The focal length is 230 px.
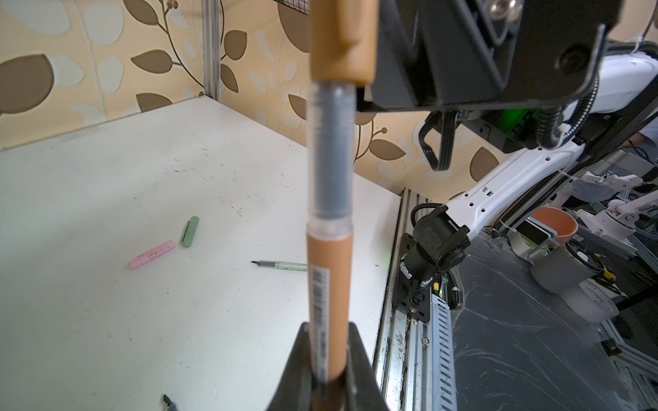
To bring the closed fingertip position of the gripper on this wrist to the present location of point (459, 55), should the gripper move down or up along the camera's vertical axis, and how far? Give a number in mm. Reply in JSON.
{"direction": "up", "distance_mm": 93}

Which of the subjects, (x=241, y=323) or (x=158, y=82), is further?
(x=158, y=82)

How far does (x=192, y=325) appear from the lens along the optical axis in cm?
30.6

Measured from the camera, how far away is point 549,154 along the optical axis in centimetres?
34.3

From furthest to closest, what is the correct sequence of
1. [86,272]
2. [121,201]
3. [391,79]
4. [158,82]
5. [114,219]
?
[158,82] → [121,201] → [114,219] → [86,272] → [391,79]

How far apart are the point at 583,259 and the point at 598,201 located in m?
0.765

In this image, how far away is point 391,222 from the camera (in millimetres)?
593

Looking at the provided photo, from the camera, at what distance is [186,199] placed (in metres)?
0.442

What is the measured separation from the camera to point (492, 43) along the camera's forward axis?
0.215ft

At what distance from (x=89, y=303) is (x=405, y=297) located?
0.472 meters

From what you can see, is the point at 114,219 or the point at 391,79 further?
the point at 114,219

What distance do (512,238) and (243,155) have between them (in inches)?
31.32

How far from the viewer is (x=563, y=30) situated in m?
0.071

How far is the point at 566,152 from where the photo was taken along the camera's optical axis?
1.088ft

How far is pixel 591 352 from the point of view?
0.486 meters

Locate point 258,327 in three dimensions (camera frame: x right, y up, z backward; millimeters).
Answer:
(-101, -164, -329)

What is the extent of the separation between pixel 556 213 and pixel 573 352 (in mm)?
396

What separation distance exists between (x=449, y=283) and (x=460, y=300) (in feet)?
0.123

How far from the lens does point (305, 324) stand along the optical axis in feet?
0.290

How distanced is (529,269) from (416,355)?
492 mm

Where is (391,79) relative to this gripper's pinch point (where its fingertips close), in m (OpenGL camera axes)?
(0.024, 0.095, 0.008)

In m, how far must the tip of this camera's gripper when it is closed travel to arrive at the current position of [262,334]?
0.275

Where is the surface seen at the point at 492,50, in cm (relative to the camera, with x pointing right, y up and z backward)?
(4.8, 4.3, -6.7)

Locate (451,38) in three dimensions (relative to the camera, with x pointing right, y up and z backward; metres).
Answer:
(0.034, 0.044, -0.064)

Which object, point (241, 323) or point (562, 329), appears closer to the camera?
point (241, 323)

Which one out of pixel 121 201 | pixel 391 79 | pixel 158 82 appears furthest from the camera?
pixel 158 82

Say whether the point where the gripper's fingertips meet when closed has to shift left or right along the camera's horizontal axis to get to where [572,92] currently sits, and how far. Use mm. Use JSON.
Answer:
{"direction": "right", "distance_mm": 79}
